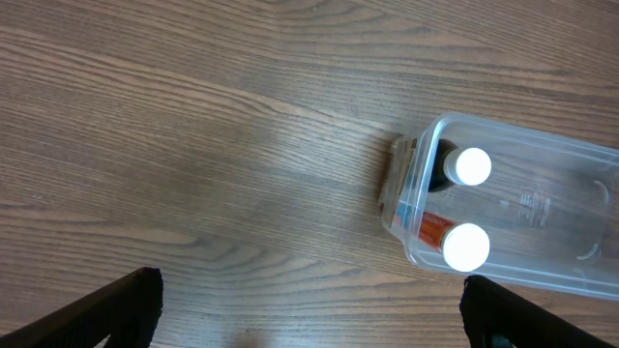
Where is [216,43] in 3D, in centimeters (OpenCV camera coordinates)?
(-9.7, -13.4, 32.0)

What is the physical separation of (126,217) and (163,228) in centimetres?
3.8

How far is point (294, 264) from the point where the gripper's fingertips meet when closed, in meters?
0.258

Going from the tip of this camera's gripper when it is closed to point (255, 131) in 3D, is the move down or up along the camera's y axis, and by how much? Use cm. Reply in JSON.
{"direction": "up", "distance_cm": 7.9}

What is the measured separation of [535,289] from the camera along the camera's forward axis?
38.9 cm

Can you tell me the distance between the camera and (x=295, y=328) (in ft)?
1.143

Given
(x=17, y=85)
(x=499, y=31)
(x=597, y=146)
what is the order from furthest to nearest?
(x=499, y=31)
(x=17, y=85)
(x=597, y=146)

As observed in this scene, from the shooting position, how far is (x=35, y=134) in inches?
11.91

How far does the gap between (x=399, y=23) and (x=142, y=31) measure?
26.9cm

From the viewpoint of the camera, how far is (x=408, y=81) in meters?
0.350

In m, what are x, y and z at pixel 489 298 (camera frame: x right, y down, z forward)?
(0.047, 0.032, 0.081)

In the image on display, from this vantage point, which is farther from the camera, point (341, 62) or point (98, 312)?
point (341, 62)

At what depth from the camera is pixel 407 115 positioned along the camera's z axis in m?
0.352

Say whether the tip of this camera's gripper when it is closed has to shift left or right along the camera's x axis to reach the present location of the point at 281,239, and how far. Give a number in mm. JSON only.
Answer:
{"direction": "left", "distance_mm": 30}

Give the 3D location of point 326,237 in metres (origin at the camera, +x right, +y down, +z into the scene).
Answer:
(0.017, 0.069, 0.347)

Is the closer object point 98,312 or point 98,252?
point 98,312

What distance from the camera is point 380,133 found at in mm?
349

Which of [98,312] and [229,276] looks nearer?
[98,312]

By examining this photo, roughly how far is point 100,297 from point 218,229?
0.266m

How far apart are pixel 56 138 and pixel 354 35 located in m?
0.320

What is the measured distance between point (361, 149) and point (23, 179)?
34.0cm

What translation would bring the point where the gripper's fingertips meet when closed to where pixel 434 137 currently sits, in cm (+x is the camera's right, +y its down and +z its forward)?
(10.1, -6.4, 15.9)

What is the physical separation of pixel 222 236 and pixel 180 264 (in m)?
0.053

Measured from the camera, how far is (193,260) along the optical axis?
1.080 feet

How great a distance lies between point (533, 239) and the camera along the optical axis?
15.04 inches

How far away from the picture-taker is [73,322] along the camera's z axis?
6.1cm

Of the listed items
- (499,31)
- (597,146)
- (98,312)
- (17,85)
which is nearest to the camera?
(98,312)
